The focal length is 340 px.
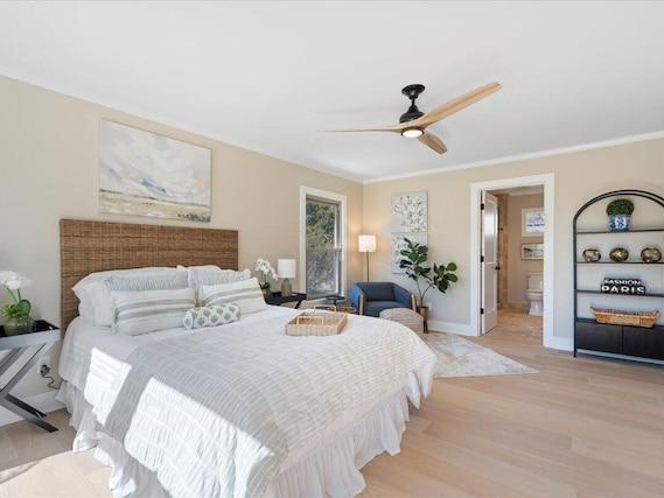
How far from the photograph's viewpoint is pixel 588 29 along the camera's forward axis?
203cm

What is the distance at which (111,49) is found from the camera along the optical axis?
2.10 m

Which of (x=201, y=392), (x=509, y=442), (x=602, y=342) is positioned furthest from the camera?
(x=602, y=342)

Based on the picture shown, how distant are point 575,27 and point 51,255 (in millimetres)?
3817

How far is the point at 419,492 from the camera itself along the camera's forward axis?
5.80 feet

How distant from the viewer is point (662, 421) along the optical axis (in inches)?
102

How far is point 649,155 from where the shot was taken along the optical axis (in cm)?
395

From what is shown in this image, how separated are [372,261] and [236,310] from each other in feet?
12.3

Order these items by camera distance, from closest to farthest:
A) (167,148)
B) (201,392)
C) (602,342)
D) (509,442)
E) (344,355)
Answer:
(201,392) < (344,355) < (509,442) < (167,148) < (602,342)

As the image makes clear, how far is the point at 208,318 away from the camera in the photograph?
2.40 meters

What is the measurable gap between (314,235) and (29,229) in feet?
11.1

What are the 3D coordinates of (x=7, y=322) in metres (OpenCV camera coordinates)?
(-2.09, 0.47, 2.08)

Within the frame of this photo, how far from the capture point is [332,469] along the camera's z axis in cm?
173

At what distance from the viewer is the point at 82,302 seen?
2.47 m

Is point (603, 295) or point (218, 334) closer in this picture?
point (218, 334)

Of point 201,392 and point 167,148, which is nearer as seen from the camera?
point 201,392

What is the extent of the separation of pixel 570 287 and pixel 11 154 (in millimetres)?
5765

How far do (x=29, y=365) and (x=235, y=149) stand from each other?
107 inches

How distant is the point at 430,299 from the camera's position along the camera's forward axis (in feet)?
17.8

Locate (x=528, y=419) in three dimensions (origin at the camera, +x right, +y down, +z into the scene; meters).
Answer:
(1.45, 1.26, 2.59)

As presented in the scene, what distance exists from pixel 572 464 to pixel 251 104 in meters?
3.40

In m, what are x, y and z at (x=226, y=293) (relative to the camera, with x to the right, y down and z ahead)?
(-0.88, 0.37, 2.77)

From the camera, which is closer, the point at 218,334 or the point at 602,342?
the point at 218,334
